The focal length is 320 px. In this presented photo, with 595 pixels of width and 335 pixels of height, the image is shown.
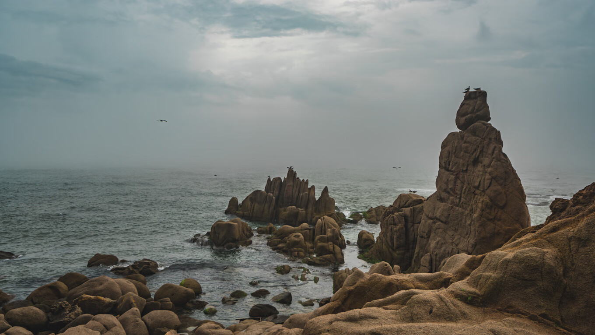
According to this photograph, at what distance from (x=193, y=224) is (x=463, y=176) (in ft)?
166

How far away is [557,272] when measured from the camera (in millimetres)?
9570

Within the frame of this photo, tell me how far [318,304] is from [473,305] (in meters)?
20.4

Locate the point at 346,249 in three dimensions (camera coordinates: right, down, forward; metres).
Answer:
(6.79, 11.46, 45.22)

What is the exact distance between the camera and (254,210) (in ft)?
221

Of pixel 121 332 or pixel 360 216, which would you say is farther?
pixel 360 216

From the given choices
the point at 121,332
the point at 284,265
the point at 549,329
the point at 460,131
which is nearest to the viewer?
the point at 549,329

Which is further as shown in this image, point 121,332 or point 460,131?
point 460,131

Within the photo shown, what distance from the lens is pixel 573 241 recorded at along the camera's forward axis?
985 cm

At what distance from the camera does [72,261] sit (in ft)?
133

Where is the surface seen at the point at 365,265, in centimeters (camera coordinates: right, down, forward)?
(794, 1137, 3766)

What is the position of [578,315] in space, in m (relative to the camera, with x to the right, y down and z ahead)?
(7.79, 4.10, 9.01)

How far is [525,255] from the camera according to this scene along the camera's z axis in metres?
10.0

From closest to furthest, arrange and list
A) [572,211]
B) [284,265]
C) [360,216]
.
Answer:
[572,211]
[284,265]
[360,216]

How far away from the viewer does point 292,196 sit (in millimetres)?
69500

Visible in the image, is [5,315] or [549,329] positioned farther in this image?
[5,315]

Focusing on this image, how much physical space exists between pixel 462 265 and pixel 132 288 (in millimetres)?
25382

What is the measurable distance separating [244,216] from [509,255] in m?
61.0

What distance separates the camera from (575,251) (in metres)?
9.70

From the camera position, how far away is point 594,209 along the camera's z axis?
1030cm

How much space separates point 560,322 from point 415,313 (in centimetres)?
384

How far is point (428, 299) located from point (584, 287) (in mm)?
4216

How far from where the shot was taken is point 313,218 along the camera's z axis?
63.9 meters
